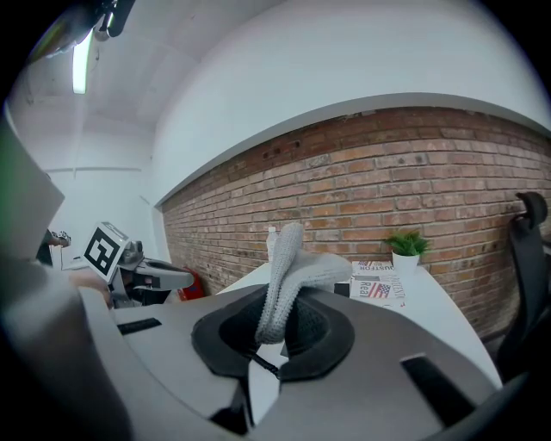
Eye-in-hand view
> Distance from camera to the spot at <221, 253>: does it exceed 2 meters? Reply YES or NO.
NO.
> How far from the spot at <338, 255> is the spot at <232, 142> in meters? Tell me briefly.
Best guess: 0.798 meters.
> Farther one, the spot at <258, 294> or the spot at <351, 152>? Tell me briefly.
Probably the spot at <351, 152>.
